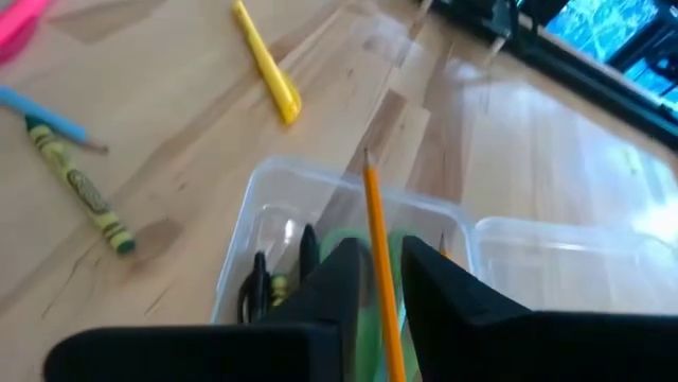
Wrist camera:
wrist frame vert delta from the tool axis to the light blue pencil	Up 39 millimetres.
wrist frame vert delta from the tool axis to the pink highlighter	Up 80 millimetres.
fingers to the pink highlighter forward along the tool axis	130 millimetres.
